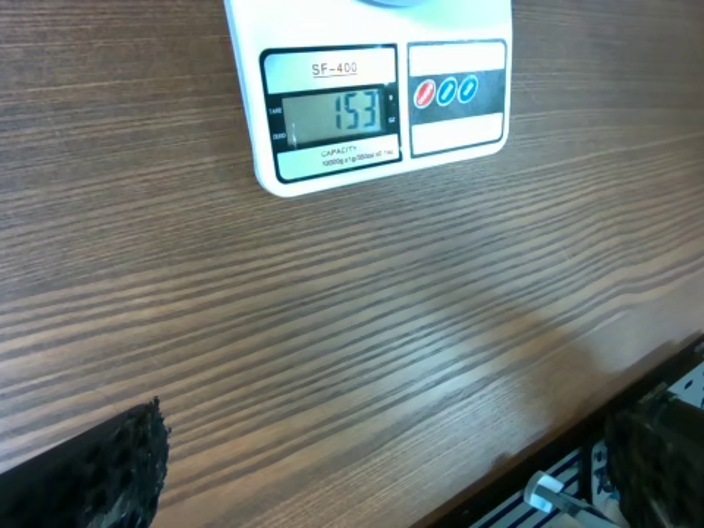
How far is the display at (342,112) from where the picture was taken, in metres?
0.217 m

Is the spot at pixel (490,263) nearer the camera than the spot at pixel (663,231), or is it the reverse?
the spot at pixel (490,263)

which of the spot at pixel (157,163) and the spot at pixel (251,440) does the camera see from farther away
the spot at pixel (251,440)

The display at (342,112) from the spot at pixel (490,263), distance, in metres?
0.148 m

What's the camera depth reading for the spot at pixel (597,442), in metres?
0.386 m

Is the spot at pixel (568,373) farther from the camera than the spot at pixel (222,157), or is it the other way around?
the spot at pixel (568,373)

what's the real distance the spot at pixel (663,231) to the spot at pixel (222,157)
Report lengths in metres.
0.391 m

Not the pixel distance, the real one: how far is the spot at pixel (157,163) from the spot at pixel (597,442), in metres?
0.394 m

